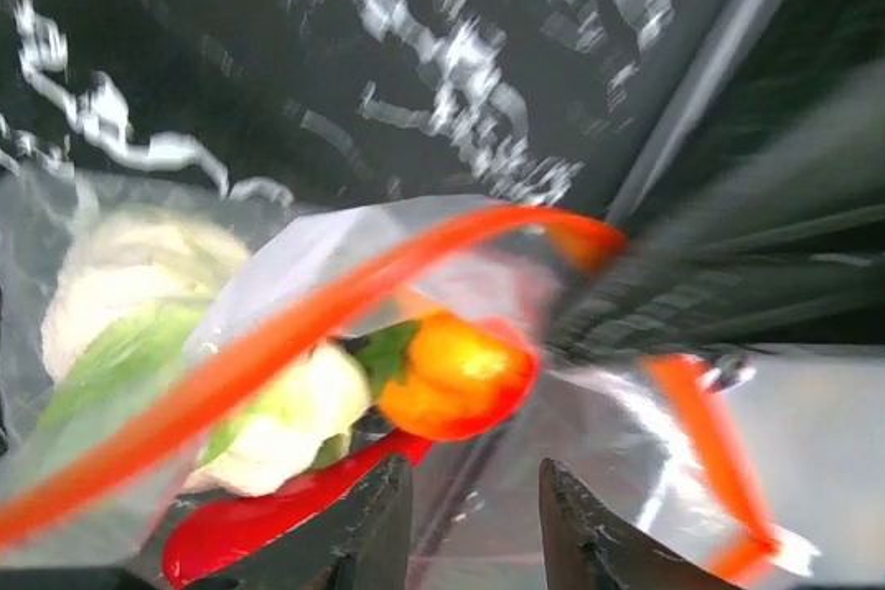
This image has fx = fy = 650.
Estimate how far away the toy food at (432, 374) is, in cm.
26.4
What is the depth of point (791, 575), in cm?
50.1
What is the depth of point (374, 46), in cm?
32.6
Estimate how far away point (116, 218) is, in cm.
23.6
